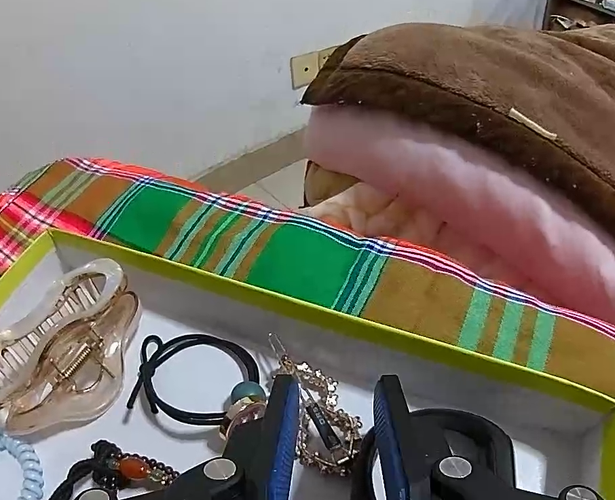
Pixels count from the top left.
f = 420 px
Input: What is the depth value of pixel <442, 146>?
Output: The camera is separated from pixel <442, 146> by 0.29 m.
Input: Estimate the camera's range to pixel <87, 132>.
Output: In this image, the depth of pixel <87, 132> is roughly 0.77 m.
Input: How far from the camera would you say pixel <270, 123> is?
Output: As far as I can tell, pixel <270, 123> is 1.07 m from the camera.
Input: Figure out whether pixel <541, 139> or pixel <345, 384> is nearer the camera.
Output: Of pixel <345, 384> and pixel <541, 139>, the one in front from the camera's view is pixel <345, 384>.
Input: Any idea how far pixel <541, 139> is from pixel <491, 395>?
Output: Between pixel <541, 139> and pixel <491, 395>, the distance is 0.21 m.
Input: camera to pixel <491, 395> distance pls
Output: The camera is separated from pixel <491, 395> by 0.13 m.
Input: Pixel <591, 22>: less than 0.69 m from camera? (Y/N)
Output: N.
